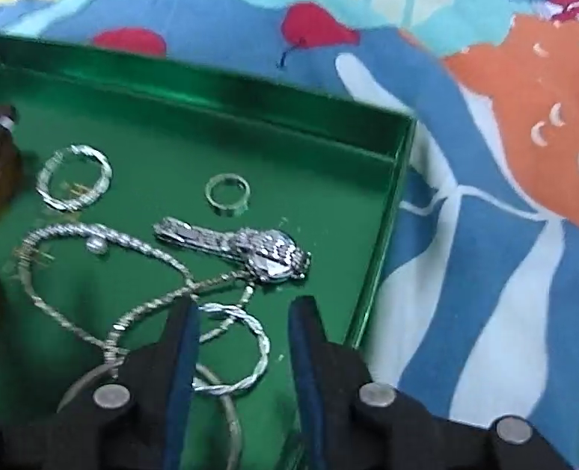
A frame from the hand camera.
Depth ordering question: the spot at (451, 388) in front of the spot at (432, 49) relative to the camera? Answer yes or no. Yes.
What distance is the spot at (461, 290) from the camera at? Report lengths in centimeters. Maybe 17.3 cm.
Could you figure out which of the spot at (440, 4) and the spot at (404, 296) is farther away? That would be the spot at (440, 4).
